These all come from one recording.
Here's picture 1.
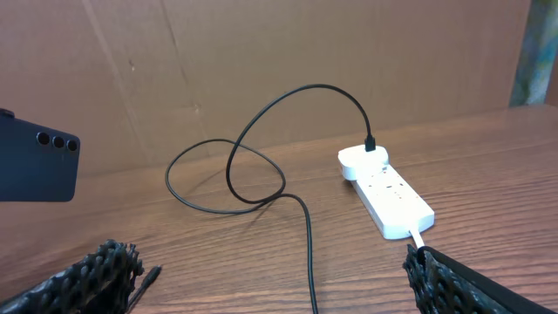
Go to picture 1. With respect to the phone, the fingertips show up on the right side of the frame.
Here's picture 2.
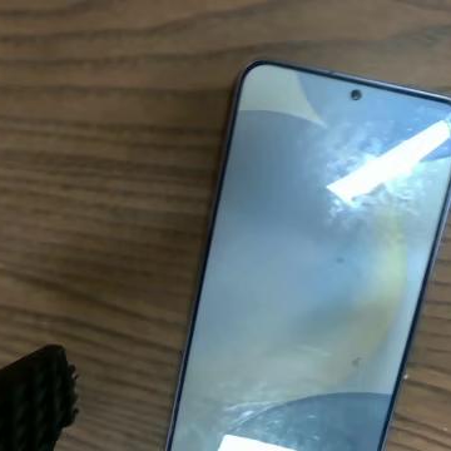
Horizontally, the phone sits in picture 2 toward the right.
